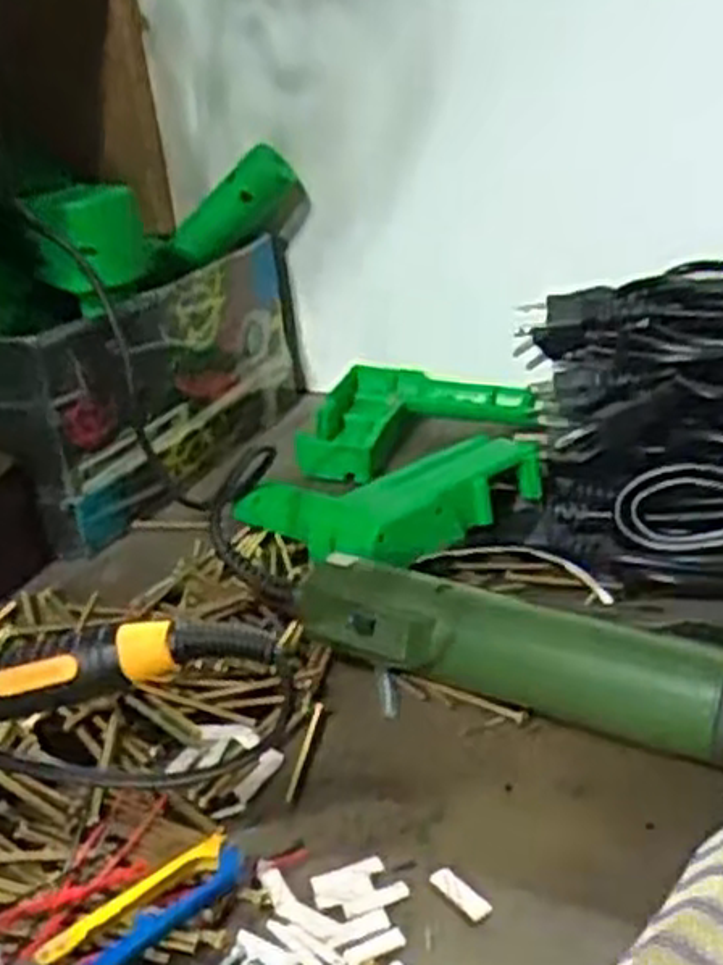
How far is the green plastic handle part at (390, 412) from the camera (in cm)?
68.8
